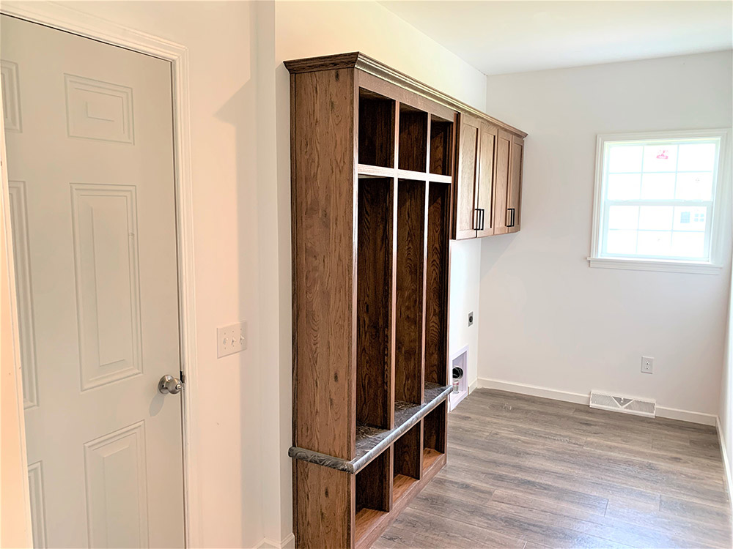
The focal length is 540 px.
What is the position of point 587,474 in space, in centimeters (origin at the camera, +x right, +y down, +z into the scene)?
(134, 122, 326)

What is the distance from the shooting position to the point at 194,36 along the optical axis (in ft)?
6.32

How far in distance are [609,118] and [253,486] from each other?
3.66 meters

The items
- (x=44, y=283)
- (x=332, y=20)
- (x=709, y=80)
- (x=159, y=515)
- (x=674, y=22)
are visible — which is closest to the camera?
(x=44, y=283)

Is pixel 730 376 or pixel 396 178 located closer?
pixel 396 178

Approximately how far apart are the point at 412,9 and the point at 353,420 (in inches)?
88.1

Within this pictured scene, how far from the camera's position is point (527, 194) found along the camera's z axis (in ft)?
14.8

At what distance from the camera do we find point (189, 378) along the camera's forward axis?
6.58 feet

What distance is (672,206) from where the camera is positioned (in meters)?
4.07

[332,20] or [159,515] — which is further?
[332,20]

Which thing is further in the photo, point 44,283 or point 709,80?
point 709,80

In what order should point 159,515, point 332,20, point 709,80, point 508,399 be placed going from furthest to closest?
1. point 508,399
2. point 709,80
3. point 332,20
4. point 159,515

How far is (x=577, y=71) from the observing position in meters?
4.22

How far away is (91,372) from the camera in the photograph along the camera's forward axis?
168 cm

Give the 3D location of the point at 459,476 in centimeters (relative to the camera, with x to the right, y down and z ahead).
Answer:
(56, 121, 322)

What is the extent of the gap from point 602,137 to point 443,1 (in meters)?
1.99

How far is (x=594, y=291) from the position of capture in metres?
4.34

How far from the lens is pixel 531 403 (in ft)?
14.6

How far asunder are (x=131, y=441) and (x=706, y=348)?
396 cm

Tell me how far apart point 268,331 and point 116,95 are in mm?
1095

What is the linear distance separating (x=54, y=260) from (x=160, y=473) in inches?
33.8

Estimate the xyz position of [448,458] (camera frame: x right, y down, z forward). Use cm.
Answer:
(53, 119, 347)

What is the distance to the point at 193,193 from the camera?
77.5 inches
